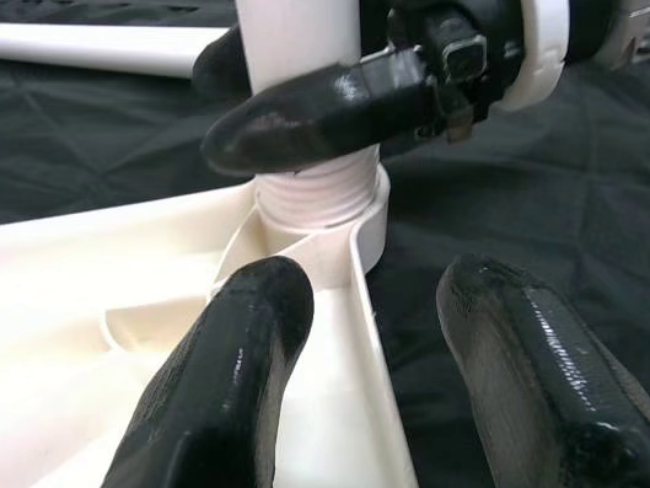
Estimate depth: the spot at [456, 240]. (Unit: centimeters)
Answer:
Close to 20.8 centimeters.
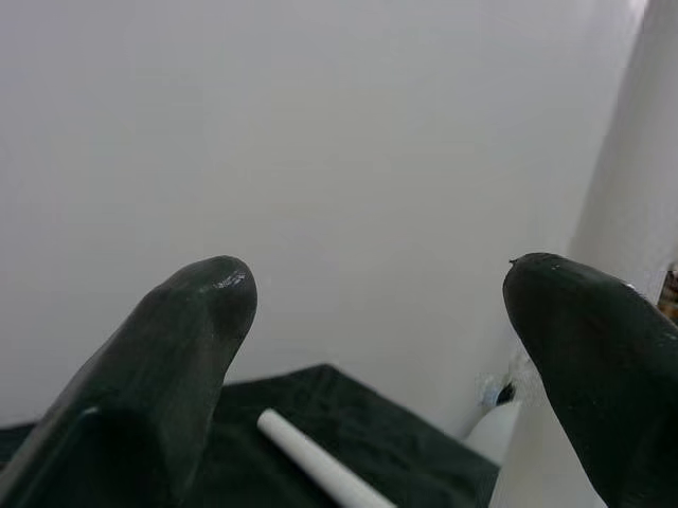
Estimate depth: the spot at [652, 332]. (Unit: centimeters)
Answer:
Close to 6.3 centimeters.
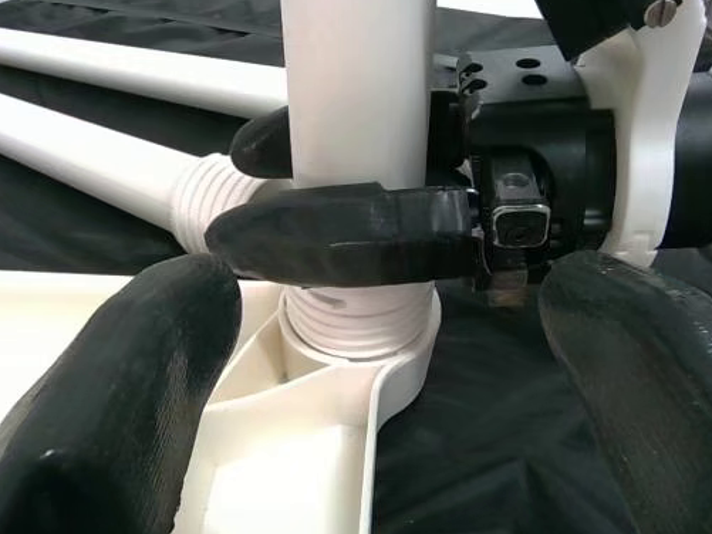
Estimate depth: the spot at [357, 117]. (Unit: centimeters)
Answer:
Close to 13.1 centimeters.
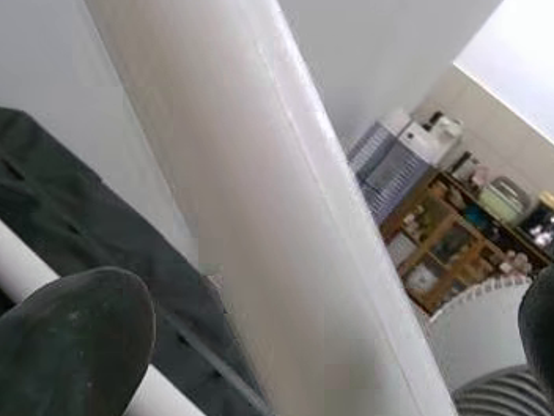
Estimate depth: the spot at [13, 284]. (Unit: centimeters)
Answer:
Close to 44.0 centimeters.
